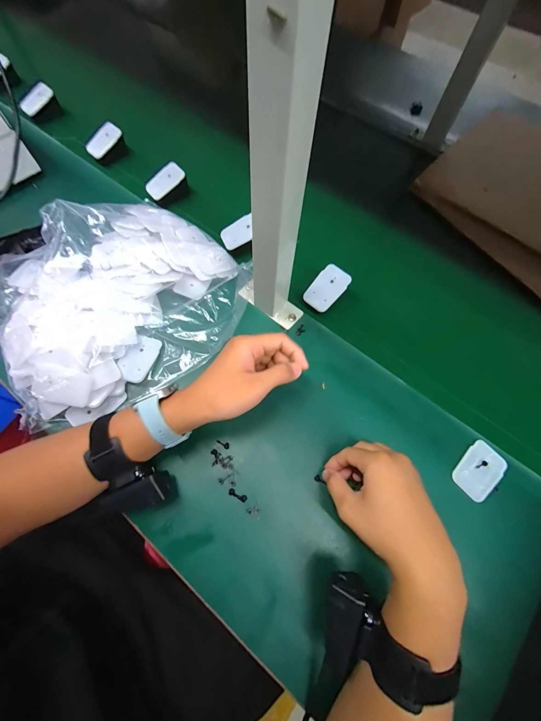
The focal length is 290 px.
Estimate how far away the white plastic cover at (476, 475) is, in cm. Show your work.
Endpoints: (496, 451), (462, 491)
Physical size ≈ 6.4 cm
Size in pixels = sqrt((496 - 462)^2 + (491 - 451)^2) = 52 px
Distance = focal length * physical size / size in pixels = 290 * 6.4 / 52 = 35.7 cm
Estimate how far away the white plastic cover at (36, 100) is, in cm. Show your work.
Endpoints: (48, 86), (24, 112)
Physical size ≈ 7.3 cm
Size in pixels = sqrt((48 - 24)^2 + (112 - 86)^2) = 35 px
Distance = focal length * physical size / size in pixels = 290 * 7.3 / 35 = 60.5 cm
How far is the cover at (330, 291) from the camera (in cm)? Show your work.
Endpoints: (343, 270), (312, 308)
Physical size ≈ 7.3 cm
Size in pixels = sqrt((343 - 312)^2 + (308 - 270)^2) = 49 px
Distance = focal length * physical size / size in pixels = 290 * 7.3 / 49 = 43.2 cm
